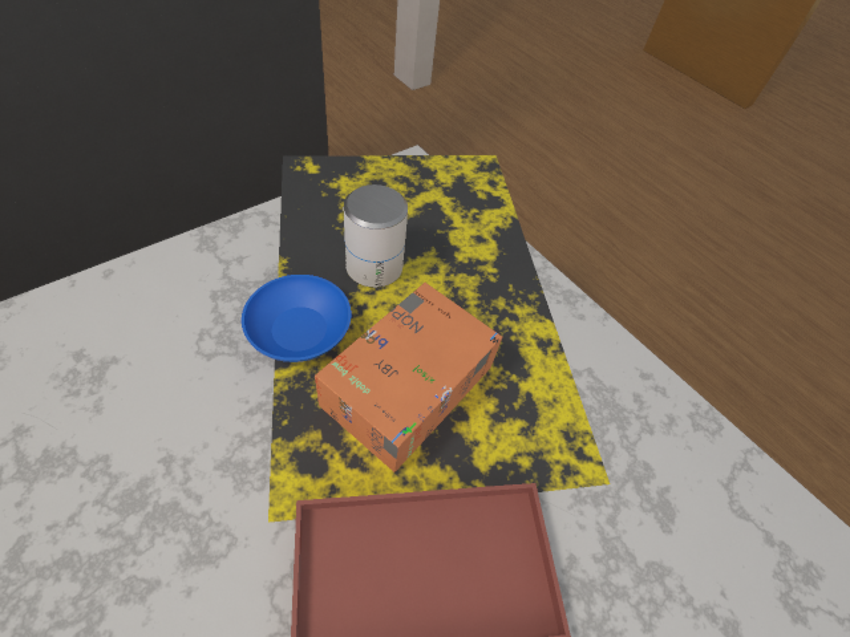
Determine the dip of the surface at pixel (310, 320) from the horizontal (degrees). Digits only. 0
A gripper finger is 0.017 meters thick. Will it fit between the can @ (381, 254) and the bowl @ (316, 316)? Yes.
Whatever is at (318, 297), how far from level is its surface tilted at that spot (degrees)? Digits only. 38
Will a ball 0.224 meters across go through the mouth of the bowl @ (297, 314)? No.
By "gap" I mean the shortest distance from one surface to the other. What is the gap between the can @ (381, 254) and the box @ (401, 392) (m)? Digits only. 0.060
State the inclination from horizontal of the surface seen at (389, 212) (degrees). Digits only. 1
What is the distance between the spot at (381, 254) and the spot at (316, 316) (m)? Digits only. 0.108
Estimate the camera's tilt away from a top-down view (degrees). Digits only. 37
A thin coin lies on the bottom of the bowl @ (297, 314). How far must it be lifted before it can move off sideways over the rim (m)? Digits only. 0.027
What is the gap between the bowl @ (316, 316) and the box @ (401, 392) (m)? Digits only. 0.028
